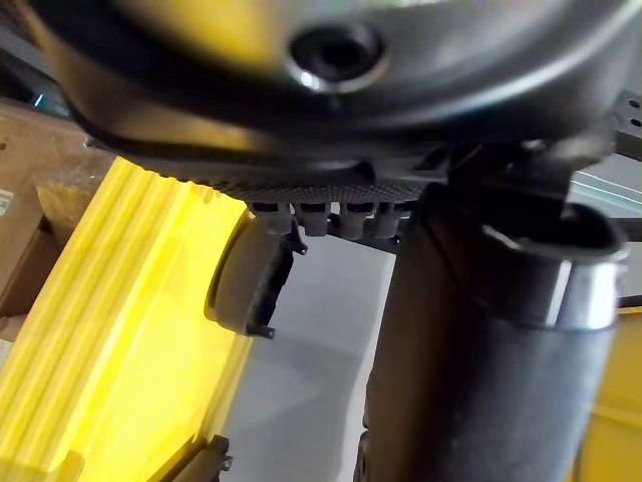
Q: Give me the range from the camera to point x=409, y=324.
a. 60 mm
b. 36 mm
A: a
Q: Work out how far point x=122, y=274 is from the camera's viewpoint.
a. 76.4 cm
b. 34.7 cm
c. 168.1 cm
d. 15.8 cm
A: d
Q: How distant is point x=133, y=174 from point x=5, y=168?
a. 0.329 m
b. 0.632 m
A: a
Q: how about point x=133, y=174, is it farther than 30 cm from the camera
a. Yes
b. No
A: b
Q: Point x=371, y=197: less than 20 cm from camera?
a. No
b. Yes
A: b
